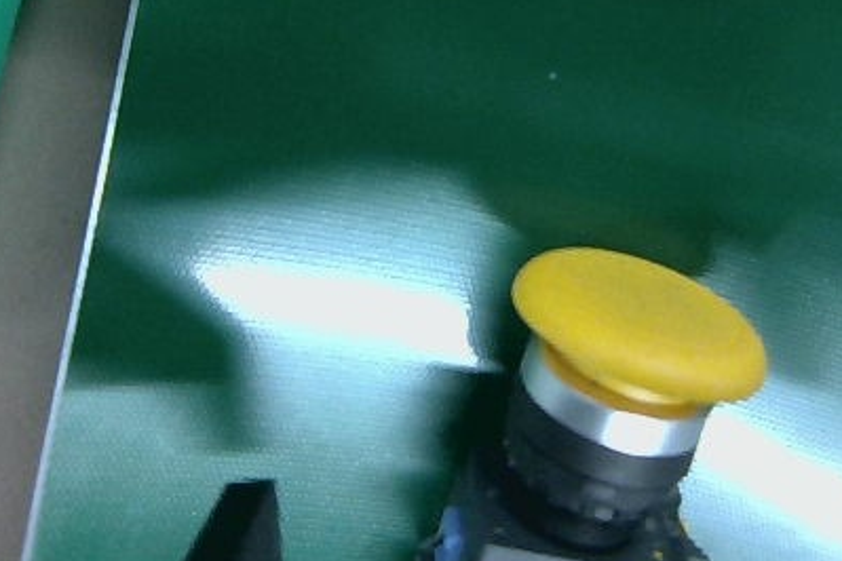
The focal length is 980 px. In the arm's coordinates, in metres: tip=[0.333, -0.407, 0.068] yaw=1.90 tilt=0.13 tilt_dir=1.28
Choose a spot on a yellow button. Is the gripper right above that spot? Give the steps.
Yellow button: at (646, 332)
Going straight down, the gripper lands at: (570, 496)
Error right in the picture ≈ 0.008 m
Error up in the picture ≈ 0.034 m
Picture right, in the arm's axes = (cos(yaw), sin(yaw)) = (cos(1.90), sin(1.90)) = (-0.323, 0.946)
Picture up, in the arm's axes = (-sin(yaw), cos(yaw)) = (-0.946, -0.323)
Move = error right × picture right + error up × picture up = 0.008 × (-0.323, 0.946) + 0.034 × (-0.946, -0.323) = (-0.035, -0.003) m
Goal = tip + move = (0.333, -0.407) + (-0.035, -0.003) = (0.298, -0.410) m
Length of the move = √((-0.035)² + (-0.003)²) = 0.035 m
Lined up (within 0.02 m)? 0.035 ≥ 0.02, so no
